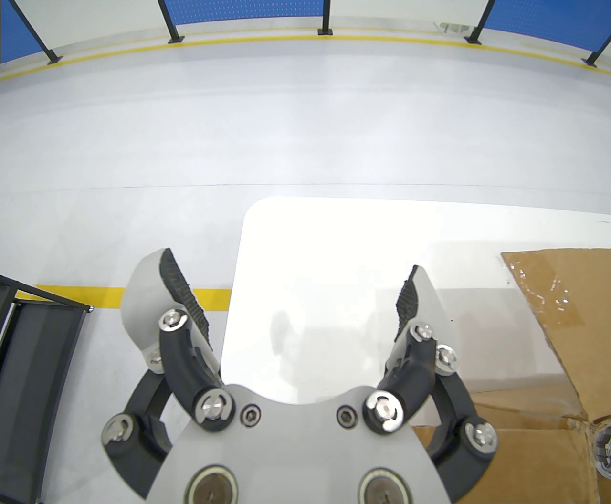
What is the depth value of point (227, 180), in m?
1.274 metres, roughly.
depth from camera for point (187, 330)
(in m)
Somewhere near 0.077 metres.
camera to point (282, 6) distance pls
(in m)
Looks like 1.823 metres.
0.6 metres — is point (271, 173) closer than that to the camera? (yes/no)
No.
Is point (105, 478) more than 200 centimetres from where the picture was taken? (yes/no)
No.
